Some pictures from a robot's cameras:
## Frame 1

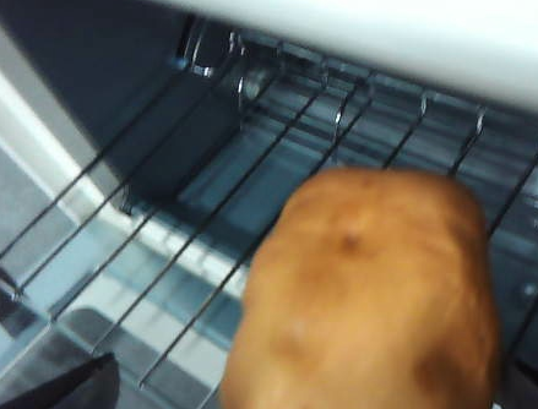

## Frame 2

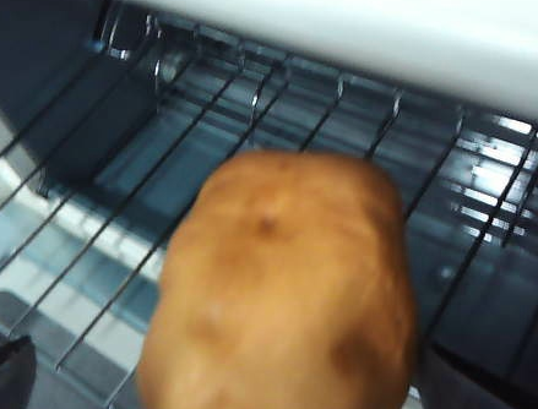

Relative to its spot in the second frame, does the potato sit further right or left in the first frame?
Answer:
right
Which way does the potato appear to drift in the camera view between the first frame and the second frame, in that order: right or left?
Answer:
left
